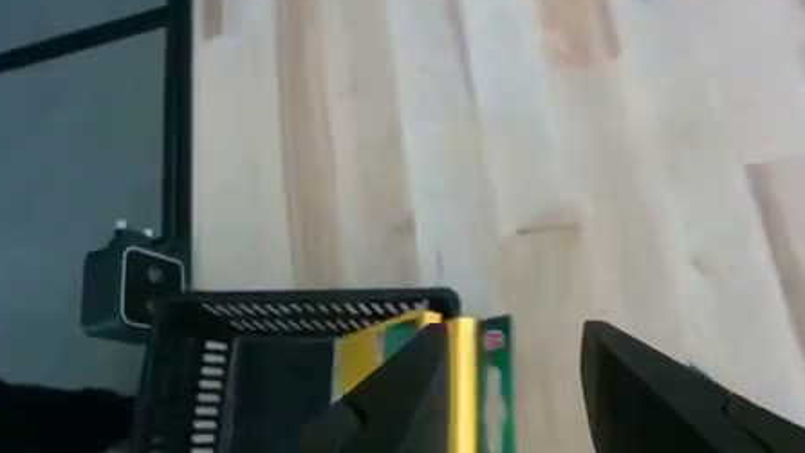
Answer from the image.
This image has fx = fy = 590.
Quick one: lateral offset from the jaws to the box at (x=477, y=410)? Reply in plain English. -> 0.9 cm to the left or so.
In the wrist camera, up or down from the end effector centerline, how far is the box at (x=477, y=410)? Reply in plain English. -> Nudge it 7.7 cm down.
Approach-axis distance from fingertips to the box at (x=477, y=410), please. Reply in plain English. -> Close to 9.4 cm.
